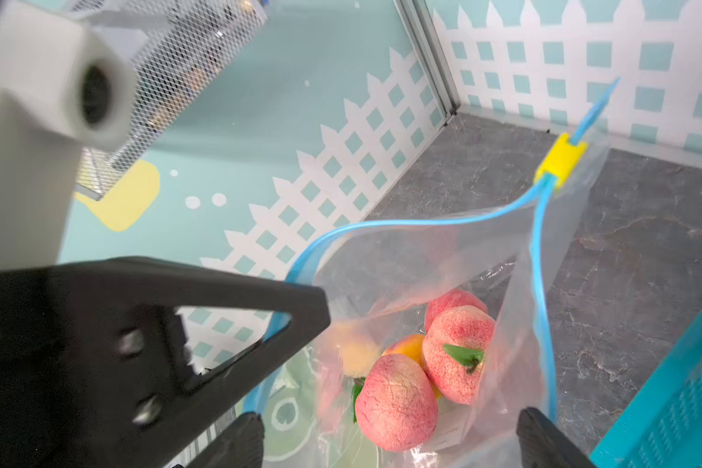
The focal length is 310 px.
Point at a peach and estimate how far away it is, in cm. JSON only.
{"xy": [462, 328], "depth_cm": 27.1}
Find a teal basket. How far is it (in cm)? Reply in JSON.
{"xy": [680, 453], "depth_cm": 24.4}
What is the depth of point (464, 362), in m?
0.262
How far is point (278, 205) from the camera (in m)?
0.565
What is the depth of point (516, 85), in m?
0.505
